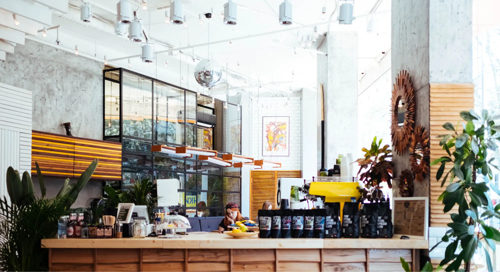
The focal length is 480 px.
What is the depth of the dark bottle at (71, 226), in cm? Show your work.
Endpoints: (72, 213), (70, 237)
True size ~ 21.6 cm
Size in the image = sqrt((72 - 70)**2 + (237 - 213)**2) = 24 px
Distance from the camera = focal length * true size / size in the image = 480 * 21.6 / 24 = 432.0 cm
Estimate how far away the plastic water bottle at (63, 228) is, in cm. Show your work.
Endpoints: (64, 215), (61, 238)
True size ~ 20.0 cm
Size in the image = sqrt((64 - 61)**2 + (238 - 215)**2) = 23 px
Distance from the camera = focal length * true size / size in the image = 480 * 20.0 / 23 = 417.4 cm
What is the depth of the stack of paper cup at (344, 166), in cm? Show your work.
Endpoints: (344, 156), (344, 177)
True size ~ 22.8 cm
Size in the image = 177 - 156 = 21 px
Distance from the camera = focal length * true size / size in the image = 480 * 22.8 / 21 = 521.1 cm
